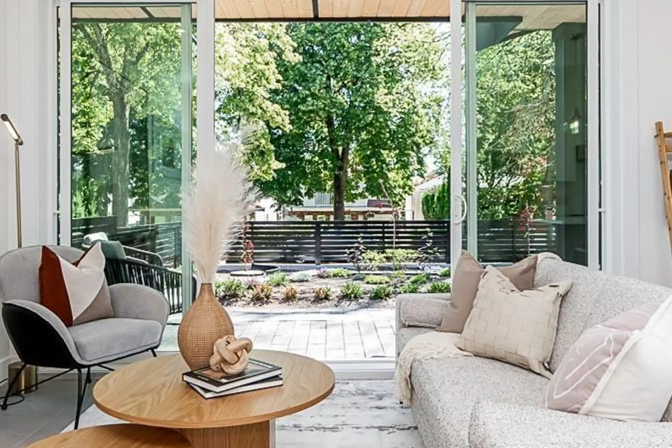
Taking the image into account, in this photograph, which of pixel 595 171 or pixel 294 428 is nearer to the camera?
pixel 294 428

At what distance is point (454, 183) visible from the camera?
12.4 feet

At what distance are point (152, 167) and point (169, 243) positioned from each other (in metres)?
0.49

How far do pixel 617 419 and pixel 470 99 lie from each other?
263 cm

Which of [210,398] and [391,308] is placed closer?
[210,398]

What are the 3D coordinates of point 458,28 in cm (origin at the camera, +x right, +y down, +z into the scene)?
(77, -122, 377)

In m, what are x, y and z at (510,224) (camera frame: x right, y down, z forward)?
(1.11, 0.00, 3.87)

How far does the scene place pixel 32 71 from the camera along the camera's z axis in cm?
364

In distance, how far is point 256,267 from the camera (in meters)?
7.41

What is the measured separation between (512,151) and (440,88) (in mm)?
4208

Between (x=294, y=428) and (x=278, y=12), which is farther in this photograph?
(x=278, y=12)

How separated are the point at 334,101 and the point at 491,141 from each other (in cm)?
439

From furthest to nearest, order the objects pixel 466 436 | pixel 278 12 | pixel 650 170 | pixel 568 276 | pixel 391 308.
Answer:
pixel 391 308 → pixel 278 12 → pixel 650 170 → pixel 568 276 → pixel 466 436

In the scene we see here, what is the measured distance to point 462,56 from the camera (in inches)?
149

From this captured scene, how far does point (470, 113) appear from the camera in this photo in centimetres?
378

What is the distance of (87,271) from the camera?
307cm

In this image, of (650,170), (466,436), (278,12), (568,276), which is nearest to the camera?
(466,436)

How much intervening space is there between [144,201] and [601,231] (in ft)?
9.42

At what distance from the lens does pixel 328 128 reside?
801 centimetres

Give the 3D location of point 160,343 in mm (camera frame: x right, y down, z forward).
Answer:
(-971, 655, 3366)

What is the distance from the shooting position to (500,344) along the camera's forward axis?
2.41 metres

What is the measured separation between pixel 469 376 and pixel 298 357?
2.19 feet

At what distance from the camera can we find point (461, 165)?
12.4 ft
